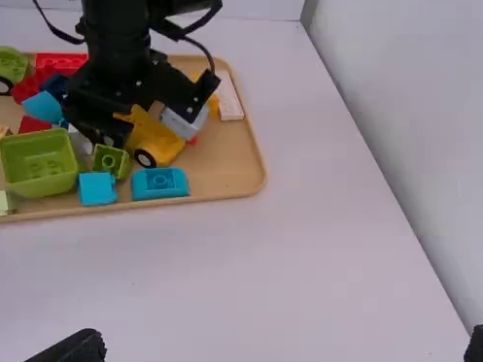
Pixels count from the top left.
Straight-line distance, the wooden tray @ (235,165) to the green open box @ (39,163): 8.6 inches.
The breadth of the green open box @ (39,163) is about 2.8 inches.
